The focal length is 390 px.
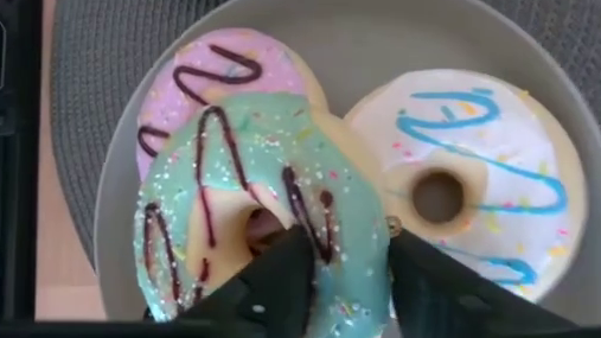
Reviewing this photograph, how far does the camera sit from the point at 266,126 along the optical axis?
98 mm

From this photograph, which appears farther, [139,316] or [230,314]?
[139,316]

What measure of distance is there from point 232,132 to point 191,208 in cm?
2.4

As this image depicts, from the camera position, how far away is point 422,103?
11.7 centimetres

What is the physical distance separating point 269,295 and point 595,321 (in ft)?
0.36

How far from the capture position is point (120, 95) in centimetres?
20.1

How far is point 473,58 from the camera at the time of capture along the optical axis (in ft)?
0.45

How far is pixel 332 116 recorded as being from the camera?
0.10 m

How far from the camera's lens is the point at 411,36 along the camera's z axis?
5.76 inches

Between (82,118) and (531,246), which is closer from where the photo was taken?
(531,246)

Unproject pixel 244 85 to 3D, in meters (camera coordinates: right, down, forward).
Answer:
(-0.019, -0.029, 0.136)

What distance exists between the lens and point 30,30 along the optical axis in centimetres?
22.8

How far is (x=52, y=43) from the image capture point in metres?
0.23

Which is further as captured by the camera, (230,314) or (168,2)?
(168,2)

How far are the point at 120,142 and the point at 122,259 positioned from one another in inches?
2.01

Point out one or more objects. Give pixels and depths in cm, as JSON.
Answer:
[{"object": "light grey plate", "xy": [338, 7], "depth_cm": 15.1}, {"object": "green iced donut", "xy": [236, 161], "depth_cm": 10.0}]

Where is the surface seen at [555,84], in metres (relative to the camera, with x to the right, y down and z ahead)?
(0.081, -0.027, 0.119)

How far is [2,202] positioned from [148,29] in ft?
0.43
